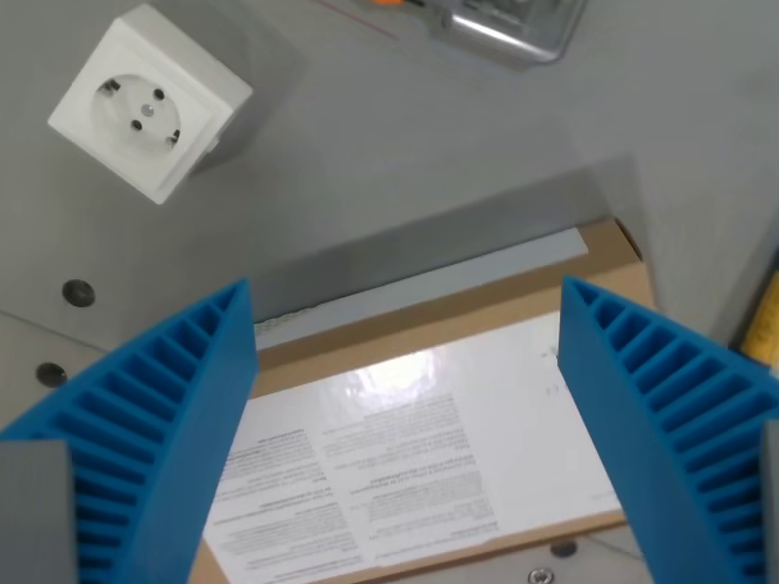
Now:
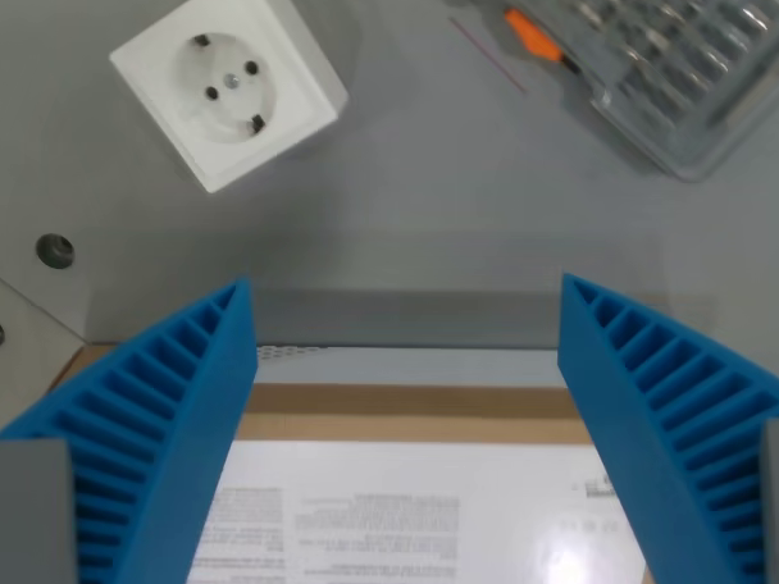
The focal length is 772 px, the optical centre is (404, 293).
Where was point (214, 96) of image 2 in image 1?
[139, 126]
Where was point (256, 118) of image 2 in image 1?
[176, 132]
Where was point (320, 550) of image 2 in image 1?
[355, 470]
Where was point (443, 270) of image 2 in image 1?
[387, 210]
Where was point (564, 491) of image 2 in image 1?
[536, 361]
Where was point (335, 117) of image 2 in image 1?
[231, 111]
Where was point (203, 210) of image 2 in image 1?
[176, 223]
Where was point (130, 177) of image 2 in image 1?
[111, 215]
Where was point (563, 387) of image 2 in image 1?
[512, 275]
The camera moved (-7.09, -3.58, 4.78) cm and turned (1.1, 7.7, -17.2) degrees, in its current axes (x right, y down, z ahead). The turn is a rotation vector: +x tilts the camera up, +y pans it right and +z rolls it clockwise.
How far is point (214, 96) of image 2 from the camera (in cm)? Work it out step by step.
Same point in image 1: (139, 126)
Lens distortion: small
With the camera's turn undone = (139, 126) rotated by (-1.1, -7.7, 17.2) degrees = (84, 43)
Parallax in x = 84 - 214 = -130 px
Pixels from centre = 84 - 404 = -320 px
Depth = (focal length × move right - pixels from centre × move ahead) / parallax = (772 × (-7.09) - (-320) × 4.78) / (-130) = (-5473.48 - (-1529.6)) / (-130) = -3943.88 / (-130) = 30.3 cm
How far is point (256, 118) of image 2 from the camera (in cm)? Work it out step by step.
Same point in image 1: (176, 132)
Lens distortion: small
With the camera's turn undone = (176, 132) rotated by (-1.1, -7.7, 17.2) degrees = (120, 62)
Parallax in x = 120 - 256 = -136 px
Pixels from centre = 120 - 404 = -284 px
Depth = (focal length × move right - pixels from centre × move ahead) / parallax = (772 × (-7.09) - (-284) × 4.78) / (-136) = (-5473.48 - (-1357.52)) / (-136) = -4115.96 / (-136) = 30.3 cm
